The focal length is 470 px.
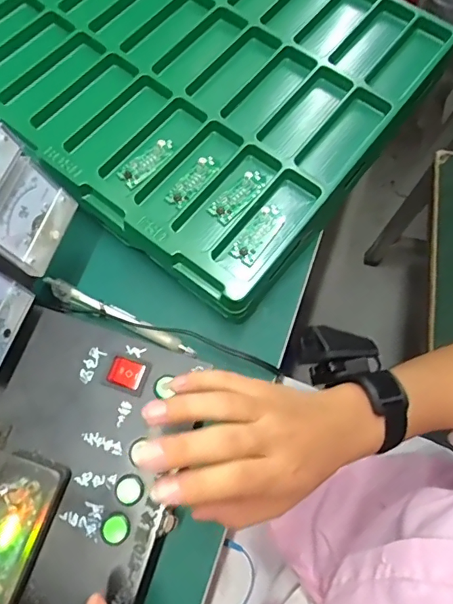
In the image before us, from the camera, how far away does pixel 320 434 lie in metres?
0.302

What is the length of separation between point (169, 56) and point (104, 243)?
196mm

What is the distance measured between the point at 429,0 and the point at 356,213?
72.1 cm

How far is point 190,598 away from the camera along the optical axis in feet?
1.126

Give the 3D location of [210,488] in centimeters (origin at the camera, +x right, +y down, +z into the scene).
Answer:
(-0.8, 9.2, 23.9)

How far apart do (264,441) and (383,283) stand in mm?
1047

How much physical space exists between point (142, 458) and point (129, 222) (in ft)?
0.706

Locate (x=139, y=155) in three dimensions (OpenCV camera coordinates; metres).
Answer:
(-0.079, -0.133, 0.422)

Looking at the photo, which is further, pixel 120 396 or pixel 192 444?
pixel 120 396

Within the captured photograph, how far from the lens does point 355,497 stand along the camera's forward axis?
0.478 m

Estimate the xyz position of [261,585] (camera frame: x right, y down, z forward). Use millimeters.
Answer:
(36, 291, 501)

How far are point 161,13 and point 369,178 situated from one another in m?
1.052

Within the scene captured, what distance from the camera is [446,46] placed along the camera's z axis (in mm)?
467

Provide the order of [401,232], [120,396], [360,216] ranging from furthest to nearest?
[360,216] > [401,232] > [120,396]

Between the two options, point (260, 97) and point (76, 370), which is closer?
point (76, 370)

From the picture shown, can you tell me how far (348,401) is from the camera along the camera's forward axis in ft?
1.076

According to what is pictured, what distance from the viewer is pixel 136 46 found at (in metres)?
0.453

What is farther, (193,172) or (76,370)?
(193,172)

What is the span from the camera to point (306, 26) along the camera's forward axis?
0.474m

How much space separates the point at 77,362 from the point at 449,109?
53.26 inches

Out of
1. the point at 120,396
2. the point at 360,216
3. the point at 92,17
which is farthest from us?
the point at 360,216

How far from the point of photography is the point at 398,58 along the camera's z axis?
490mm

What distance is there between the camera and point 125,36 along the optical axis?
453 millimetres
